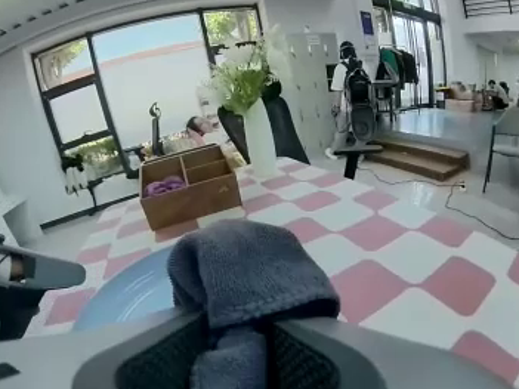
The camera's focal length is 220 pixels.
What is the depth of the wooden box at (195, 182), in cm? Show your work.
Physical size ≈ 19.6 cm
Edges: (141, 199), (233, 172)
Apparent size = √((233 - 141)² + (199 - 172)²) = 96 px
Depth = focal length · physical size / apparent size = 220 · 19.6 / 96 = 44.9 cm
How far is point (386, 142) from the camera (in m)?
2.69
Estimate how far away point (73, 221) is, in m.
2.99
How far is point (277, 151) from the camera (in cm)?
110.8
